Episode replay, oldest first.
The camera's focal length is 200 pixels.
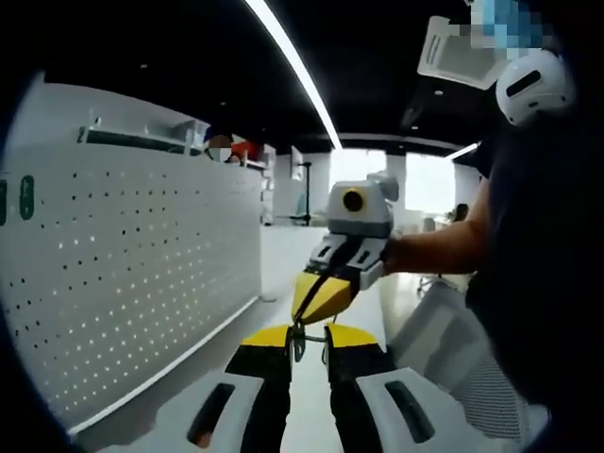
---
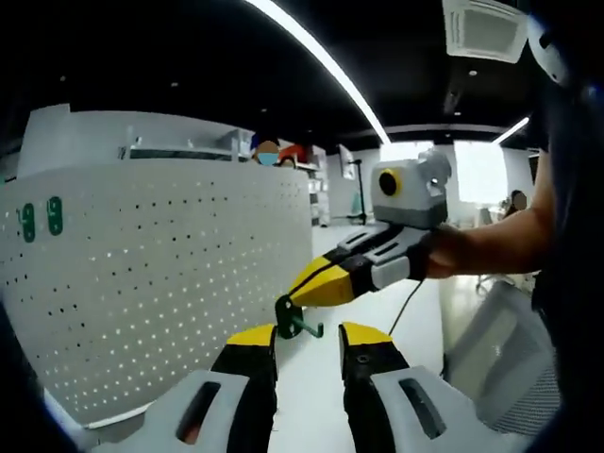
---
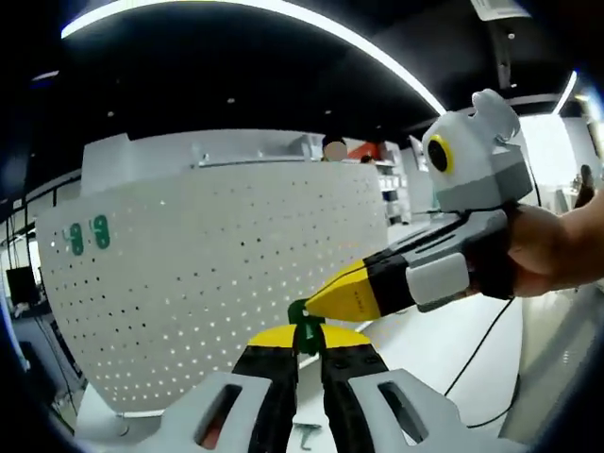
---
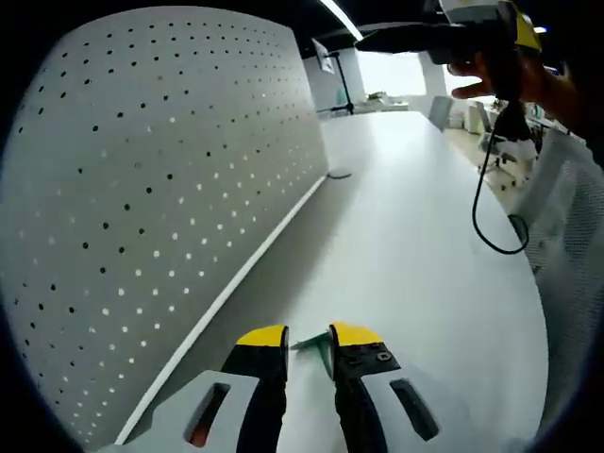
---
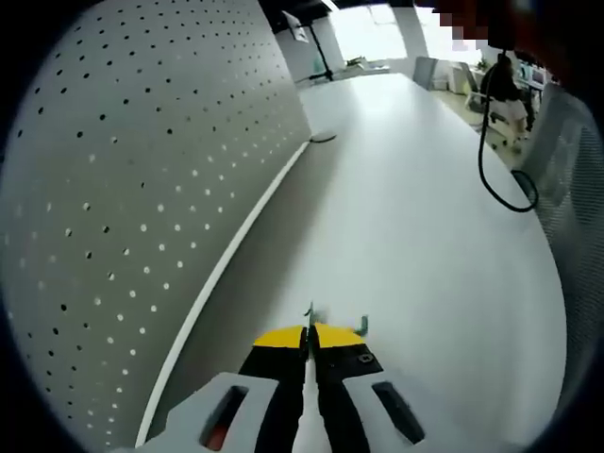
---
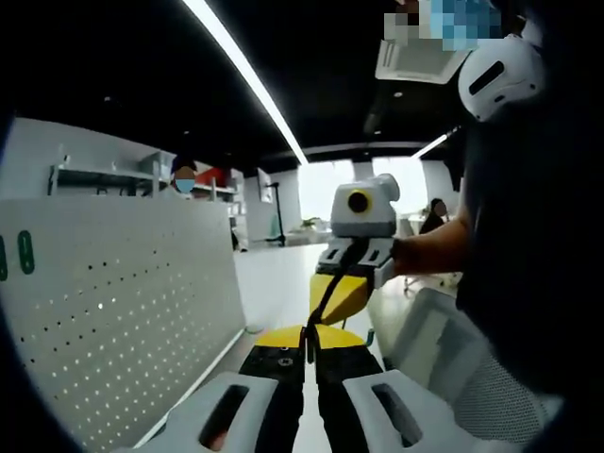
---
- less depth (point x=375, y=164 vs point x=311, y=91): point x=311, y=91
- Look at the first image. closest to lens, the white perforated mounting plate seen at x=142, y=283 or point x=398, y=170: the white perforated mounting plate seen at x=142, y=283
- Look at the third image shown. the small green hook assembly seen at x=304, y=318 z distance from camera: 0.1 metres
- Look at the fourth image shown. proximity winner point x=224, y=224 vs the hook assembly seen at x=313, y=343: the hook assembly seen at x=313, y=343
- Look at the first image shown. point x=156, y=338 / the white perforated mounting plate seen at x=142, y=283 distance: 0.1 metres
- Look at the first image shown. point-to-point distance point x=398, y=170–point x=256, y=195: 5.1 metres
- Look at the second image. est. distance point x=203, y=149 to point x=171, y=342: 2.5 metres
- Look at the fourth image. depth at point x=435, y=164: 0.4 metres
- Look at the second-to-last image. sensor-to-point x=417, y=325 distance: 0.1 metres
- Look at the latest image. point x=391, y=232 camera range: 0.2 metres
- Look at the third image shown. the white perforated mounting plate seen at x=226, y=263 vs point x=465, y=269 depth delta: 0.2 metres
